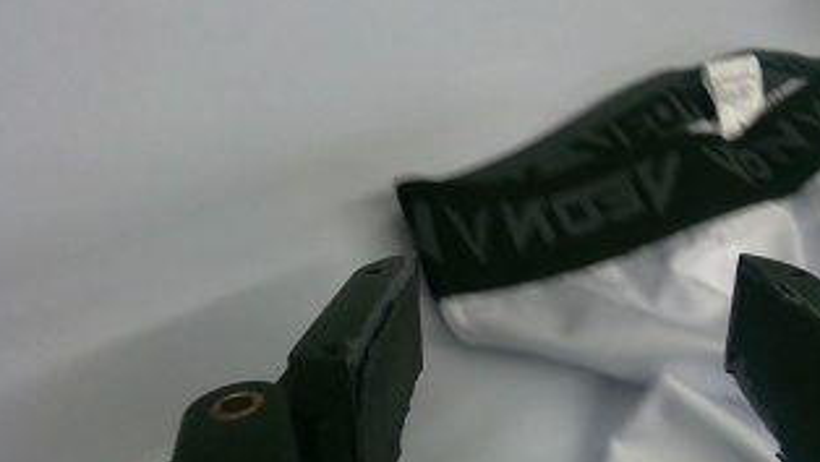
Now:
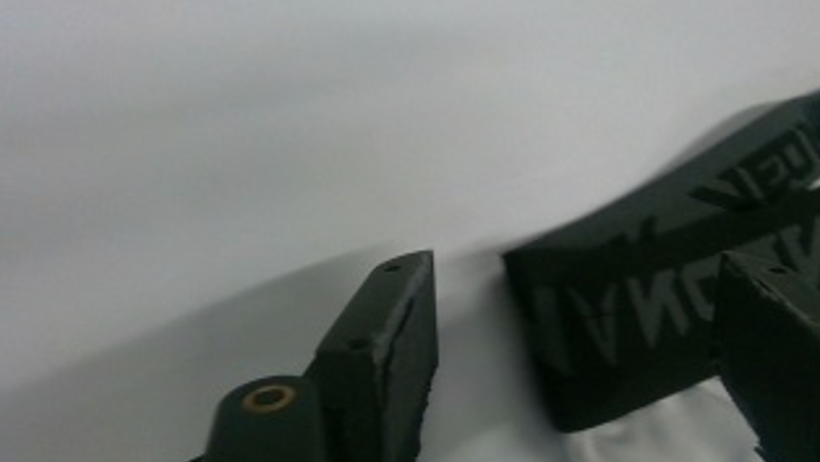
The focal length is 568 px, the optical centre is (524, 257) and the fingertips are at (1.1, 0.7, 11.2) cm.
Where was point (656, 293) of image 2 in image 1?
[527, 215]
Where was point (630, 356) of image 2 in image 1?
[499, 257]
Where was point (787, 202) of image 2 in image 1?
[653, 147]
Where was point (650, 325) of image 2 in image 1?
[520, 237]
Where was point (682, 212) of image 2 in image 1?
[560, 159]
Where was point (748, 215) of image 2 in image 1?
[613, 156]
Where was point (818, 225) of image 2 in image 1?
[669, 159]
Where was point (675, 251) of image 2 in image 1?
[543, 184]
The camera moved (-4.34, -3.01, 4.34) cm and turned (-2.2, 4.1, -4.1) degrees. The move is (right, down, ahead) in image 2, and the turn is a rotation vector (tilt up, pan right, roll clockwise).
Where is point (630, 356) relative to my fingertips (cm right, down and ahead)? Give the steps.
In image 1: (499, 257)
Lens distortion: small
Without the rotation = (499, 257) rotated by (2.2, -4.1, 4.1) degrees = (459, 232)
Parallax in x = 459 - 630 = -171 px
Pixels from centre = 459 - 524 = -65 px
Depth = (focal length · move right - pixels from centre · move ahead) / parallax = (568 · (-4.34) - (-65) · 4.34) / (-171) = (-2465.12 - (-282.1)) / (-171) = -2183.02 / (-171) = 12.8 cm
Right of the camera = (x - centre x) · depth / focal length = (630 - 524) · 12.8 / 568 = 2.4 cm
Down from the camera = (y - centre y) · depth / focal length = (356 - 257) · 12.8 / 568 = 2.2 cm
From the fingertips = (right, down, depth) - fingertips = (2.4, 2.2, 12.8) - (1.1, 0.7, 11.2) = (1.3, 1.5, 1.6) cm
Would the fingertips close on that exact spot? no
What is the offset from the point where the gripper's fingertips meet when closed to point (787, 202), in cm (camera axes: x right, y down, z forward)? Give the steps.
In image 1: (653, 147)
Lens distortion: small
Without the rotation = (653, 147) rotated by (2.2, -4.1, 4.1) degrees = (620, 134)
Parallax in x = 620 - 787 = -167 px
Pixels from centre = 620 - 524 = 96 px
Depth = (focal length · move right - pixels from centre · move ahead) / parallax = (568 · (-4.34) - 96 · 4.34) / (-167) = (-2465.12 - 416.64) / (-167) = -2881.76 / (-167) = 17.3 cm
Right of the camera = (x - centre x) · depth / focal length = (787 - 524) · 17.3 / 568 = 8.0 cm
Down from the camera = (y - centre y) · depth / focal length = (202 - 257) · 17.3 / 568 = -1.7 cm
From the fingertips = (right, down, depth) - fingertips = (8.0, -1.7, 17.3) - (1.1, 0.7, 11.2) = (6.9, -2.4, 6.1) cm
Would the fingertips close on that exact spot? no
